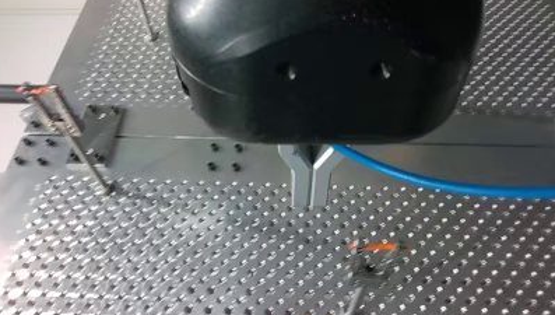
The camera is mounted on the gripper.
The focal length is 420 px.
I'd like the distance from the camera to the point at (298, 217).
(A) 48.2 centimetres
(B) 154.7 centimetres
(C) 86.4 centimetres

A

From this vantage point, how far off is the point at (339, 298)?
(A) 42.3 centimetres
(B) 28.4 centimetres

A

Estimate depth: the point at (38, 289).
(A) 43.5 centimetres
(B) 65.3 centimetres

A

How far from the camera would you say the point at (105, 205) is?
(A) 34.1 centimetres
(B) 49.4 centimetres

B

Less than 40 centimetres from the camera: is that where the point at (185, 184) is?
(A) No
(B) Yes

A

